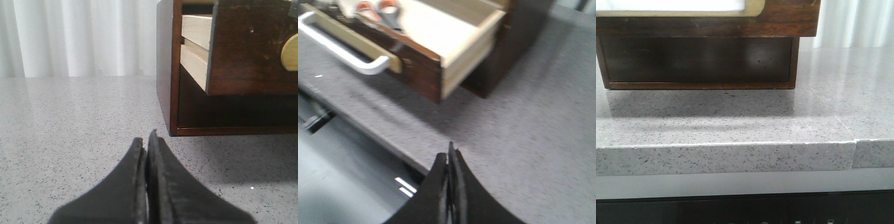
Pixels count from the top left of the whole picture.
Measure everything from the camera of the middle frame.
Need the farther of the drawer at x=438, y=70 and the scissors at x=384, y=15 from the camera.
the scissors
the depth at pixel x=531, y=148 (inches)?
15.2 in
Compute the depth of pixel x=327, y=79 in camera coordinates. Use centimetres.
46.4 cm
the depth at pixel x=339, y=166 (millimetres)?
1224 mm
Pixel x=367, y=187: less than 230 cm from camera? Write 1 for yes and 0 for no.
1
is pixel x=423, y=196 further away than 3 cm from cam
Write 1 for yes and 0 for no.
1
